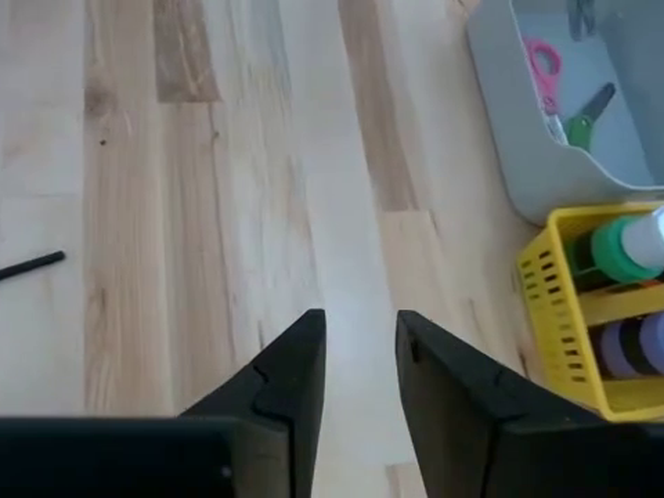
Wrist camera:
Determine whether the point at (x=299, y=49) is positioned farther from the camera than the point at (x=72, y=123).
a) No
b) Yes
b) Yes
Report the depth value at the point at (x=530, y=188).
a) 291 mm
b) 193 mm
a) 291 mm
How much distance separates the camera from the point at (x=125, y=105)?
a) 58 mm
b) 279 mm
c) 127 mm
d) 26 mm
b) 279 mm
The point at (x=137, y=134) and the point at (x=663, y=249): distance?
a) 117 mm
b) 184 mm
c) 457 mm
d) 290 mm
d) 290 mm
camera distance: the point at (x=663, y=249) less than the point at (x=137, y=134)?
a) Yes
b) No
a) Yes
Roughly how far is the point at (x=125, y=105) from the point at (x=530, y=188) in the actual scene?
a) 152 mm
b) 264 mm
b) 264 mm
